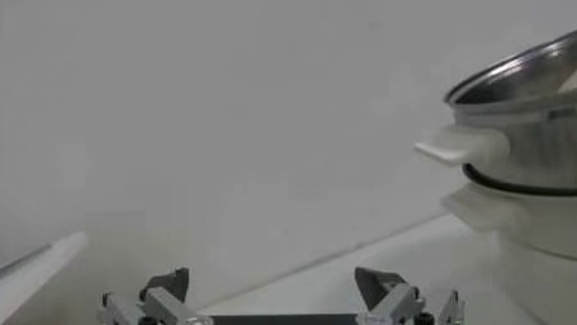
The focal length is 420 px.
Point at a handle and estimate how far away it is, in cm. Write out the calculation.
Position in the image: (459, 145)
Edge pixels: (415, 145), (509, 145)
Size in the image = 509 - 415 = 94 px
True size: about 7.8 cm
Depth = focal length * true size / size in the image = 420 * 7.8 / 94 = 34.9 cm
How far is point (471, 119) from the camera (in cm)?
33.2
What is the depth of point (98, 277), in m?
0.710
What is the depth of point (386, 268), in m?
0.582
